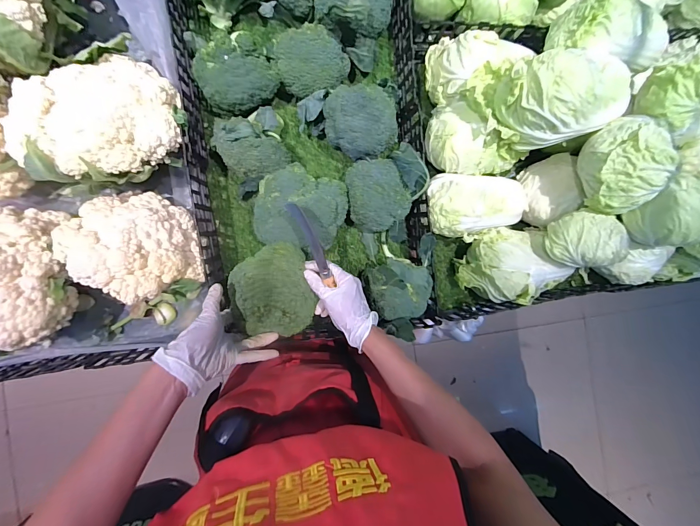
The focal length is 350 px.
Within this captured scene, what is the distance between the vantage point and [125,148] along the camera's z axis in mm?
472

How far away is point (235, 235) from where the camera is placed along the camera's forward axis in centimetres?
64.1

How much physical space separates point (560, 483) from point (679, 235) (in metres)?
1.03

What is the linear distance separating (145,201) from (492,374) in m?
1.54

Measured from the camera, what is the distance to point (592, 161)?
50.1cm

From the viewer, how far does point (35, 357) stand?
626 mm

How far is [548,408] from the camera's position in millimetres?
1573

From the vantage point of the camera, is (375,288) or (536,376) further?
(536,376)

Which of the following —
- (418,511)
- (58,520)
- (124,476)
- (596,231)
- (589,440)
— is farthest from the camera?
(589,440)

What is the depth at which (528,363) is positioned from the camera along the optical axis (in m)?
1.58

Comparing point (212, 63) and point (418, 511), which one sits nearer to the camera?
point (418, 511)

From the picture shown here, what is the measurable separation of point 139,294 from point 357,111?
0.42 metres

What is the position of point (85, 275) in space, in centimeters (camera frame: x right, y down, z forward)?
(-36.2, 1.7, 47.4)

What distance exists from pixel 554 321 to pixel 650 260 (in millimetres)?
1052

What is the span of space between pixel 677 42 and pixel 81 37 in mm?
1074

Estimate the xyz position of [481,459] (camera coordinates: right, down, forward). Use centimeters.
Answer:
(14.3, 21.2, 37.5)

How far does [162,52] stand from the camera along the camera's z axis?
547 mm

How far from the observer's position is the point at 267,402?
438 millimetres

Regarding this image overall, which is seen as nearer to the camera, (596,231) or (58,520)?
(58,520)

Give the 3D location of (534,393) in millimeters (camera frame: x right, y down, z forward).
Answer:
(848, 597, 1589)

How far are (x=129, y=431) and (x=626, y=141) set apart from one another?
27.46 inches

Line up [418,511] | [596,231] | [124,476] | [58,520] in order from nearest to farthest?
[418,511], [58,520], [124,476], [596,231]

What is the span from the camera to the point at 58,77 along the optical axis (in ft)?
1.57
